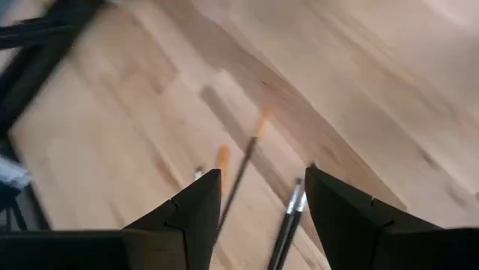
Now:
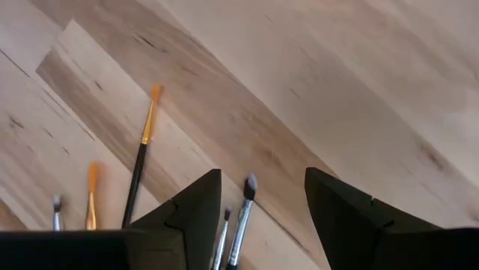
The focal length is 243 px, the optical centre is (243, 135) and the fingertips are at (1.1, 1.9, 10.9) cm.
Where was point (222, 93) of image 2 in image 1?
[303, 113]
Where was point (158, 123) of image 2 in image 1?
[264, 127]
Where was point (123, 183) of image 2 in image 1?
[238, 159]
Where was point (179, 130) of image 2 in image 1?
[277, 132]
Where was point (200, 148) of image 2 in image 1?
[287, 143]
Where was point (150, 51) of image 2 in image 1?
[264, 87]
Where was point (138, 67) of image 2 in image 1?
[256, 95]
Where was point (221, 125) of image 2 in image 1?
[301, 131]
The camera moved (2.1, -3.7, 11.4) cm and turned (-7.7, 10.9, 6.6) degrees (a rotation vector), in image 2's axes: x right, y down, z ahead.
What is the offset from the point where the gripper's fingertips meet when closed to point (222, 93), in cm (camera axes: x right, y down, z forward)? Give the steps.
In image 1: (303, 113)
Lens distortion: small
Without the rotation = (303, 113) rotated by (7.7, -10.9, -6.6) degrees = (252, 76)
Parallax in x = 252 - 222 = 30 px
Pixels from centre = 252 - 243 = 9 px
Depth = (focal length · move right - pixels from centre · move ahead) / parallax = (243 · 2.1 - 9 · 11.4) / 30 = (510.3 - 102.6) / 30 = 407.7 / 30 = 13.6 cm
Right of the camera = (x - centre x) · depth / focal length = (222 - 243) · 13.6 / 243 = -1.2 cm
Down from the camera = (y - centre y) · depth / focal length = (93 - 135) · 13.6 / 243 = -2.4 cm
Offset = (right, down, depth) - fingertips = (-1.2, -2.4, 13.6) - (1.1, 1.9, 10.9) = (-2.3, -4.3, 2.7) cm
Is that point where the fingertips would close? no
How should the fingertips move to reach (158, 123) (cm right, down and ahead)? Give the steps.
In image 1: (264, 127)
Lens distortion: small
Without the rotation = (264, 127) rotated by (7.7, -10.9, -6.6) degrees = (215, 94)
Parallax in x = 215 - 158 = 57 px
Pixels from centre = 215 - 243 = -28 px
Depth = (focal length · move right - pixels from centre · move ahead) / parallax = (243 · 2.1 - (-28) · 11.4) / 57 = (510.3 - (-319.2)) / 57 = 829.5 / 57 = 14.6 cm
Right of the camera = (x - centre x) · depth / focal length = (158 - 243) · 14.6 / 243 = -5.1 cm
Down from the camera = (y - centre y) · depth / focal length = (123 - 135) · 14.6 / 243 = -0.7 cm
Offset = (right, down, depth) - fingertips = (-5.1, -0.7, 14.6) - (1.1, 1.9, 10.9) = (-6.2, -2.6, 3.7) cm
Is that point where the fingertips would close? no
